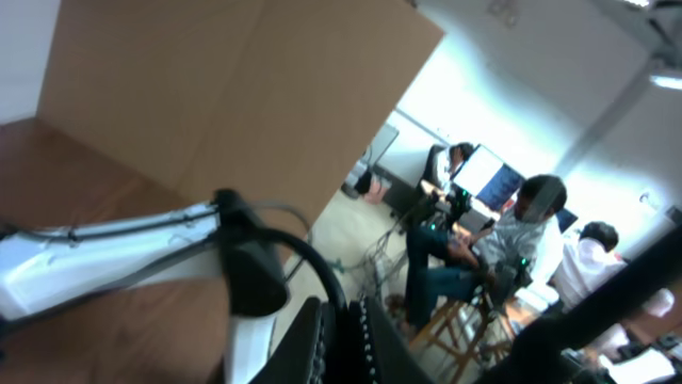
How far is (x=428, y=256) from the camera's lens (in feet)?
7.162

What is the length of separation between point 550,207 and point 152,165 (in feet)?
5.614

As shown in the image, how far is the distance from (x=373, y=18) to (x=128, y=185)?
2.559ft

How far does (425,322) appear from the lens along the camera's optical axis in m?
1.967

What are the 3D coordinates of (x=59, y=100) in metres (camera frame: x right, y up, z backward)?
(-0.762, 0.246, -0.919)

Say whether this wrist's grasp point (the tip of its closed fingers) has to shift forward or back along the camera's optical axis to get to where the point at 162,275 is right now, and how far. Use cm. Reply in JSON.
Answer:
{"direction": "forward", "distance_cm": 22.5}

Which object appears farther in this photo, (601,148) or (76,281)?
(601,148)

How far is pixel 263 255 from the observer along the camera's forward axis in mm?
338

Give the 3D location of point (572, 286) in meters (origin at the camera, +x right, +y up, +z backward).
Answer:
(1.450, -0.593, -2.169)

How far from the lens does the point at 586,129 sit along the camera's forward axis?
11.526ft

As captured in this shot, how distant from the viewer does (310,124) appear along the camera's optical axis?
36.79 inches

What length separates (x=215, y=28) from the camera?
831mm

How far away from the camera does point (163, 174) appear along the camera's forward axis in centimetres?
101.0

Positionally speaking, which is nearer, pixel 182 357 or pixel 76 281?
pixel 76 281

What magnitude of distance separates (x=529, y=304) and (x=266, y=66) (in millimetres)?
1578

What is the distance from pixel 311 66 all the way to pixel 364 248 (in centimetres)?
265.6

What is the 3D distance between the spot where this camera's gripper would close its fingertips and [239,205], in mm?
287

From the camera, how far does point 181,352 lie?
67.0 centimetres

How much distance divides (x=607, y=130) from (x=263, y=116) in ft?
12.867

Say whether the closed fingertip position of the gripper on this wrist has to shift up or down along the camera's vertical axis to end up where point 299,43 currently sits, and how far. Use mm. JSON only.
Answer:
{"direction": "up", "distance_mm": 398}

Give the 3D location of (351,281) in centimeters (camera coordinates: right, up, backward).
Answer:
(6.2, -71.6, -280.8)

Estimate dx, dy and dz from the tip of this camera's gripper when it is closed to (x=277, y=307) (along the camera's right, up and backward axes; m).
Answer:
(-0.071, -0.093, -0.285)

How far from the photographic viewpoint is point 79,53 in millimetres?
863

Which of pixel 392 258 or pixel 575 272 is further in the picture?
pixel 392 258

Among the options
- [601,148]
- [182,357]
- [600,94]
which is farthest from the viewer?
[601,148]

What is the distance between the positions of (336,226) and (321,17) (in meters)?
2.689

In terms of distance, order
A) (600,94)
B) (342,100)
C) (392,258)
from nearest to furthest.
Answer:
(342,100)
(392,258)
(600,94)
